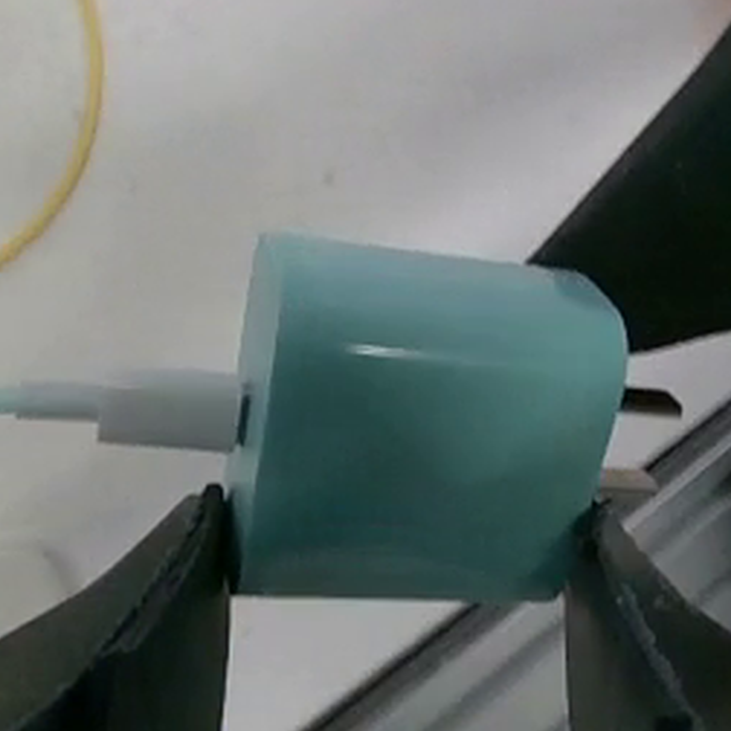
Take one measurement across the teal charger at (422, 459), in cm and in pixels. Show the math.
Real size ≈ 4.2 cm
Opposite edges: (407, 596), (445, 256)
Apparent size = √((445 − 407)² + (596 − 256)²) = 342 px
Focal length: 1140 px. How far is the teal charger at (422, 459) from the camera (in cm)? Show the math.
Depth = focal length × real size ÷ apparent size = 1140 × 4.2 ÷ 342 = 14.0 cm
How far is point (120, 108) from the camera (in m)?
0.32
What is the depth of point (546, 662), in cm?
37.7
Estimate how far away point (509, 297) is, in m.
0.14
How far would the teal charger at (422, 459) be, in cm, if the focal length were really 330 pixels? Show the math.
Depth = focal length × real size ÷ apparent size = 330 × 4.2 ÷ 342 = 4.1 cm
